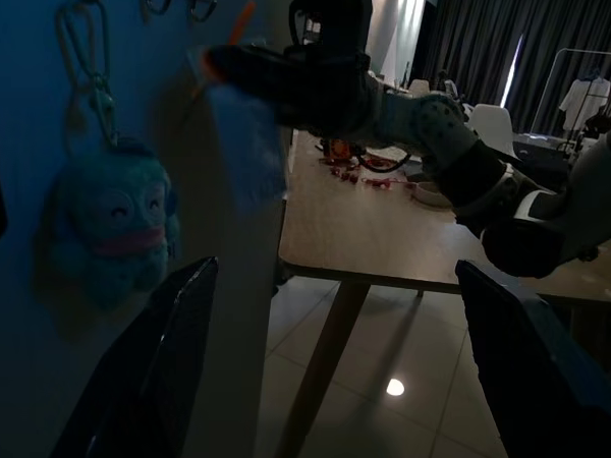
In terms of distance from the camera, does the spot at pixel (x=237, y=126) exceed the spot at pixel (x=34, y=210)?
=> Yes.
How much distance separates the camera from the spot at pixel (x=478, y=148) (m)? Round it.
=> 0.38
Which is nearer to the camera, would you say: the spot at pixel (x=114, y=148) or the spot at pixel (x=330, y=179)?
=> spot at pixel (x=114, y=148)
